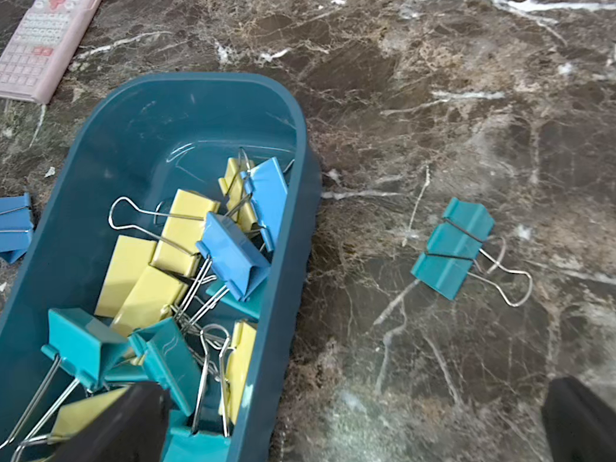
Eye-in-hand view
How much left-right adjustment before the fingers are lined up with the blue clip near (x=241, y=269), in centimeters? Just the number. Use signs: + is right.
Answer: -6.4
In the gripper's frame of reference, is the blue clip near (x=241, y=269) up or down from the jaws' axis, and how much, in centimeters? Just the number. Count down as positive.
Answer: 6.0
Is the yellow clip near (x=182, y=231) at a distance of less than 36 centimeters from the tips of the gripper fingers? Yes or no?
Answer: Yes.
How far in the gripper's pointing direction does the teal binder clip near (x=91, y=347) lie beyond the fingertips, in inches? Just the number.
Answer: 3.8
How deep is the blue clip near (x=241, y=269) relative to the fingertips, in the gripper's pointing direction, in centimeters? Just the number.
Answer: 12.2
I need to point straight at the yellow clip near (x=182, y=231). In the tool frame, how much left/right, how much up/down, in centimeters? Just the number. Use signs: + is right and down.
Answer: [-11.4, 6.2]
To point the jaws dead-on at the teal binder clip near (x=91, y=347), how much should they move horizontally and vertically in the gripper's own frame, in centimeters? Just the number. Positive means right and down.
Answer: [-14.7, 9.3]
